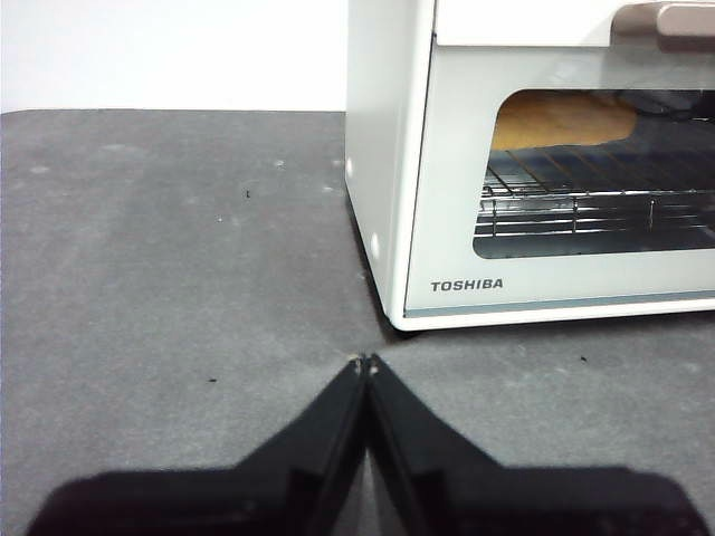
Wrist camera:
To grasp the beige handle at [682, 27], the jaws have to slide right.
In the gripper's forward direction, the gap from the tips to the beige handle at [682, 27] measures 0.098 metres.
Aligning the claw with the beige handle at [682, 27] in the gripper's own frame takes 0.114 metres to the right and 0.089 metres up.
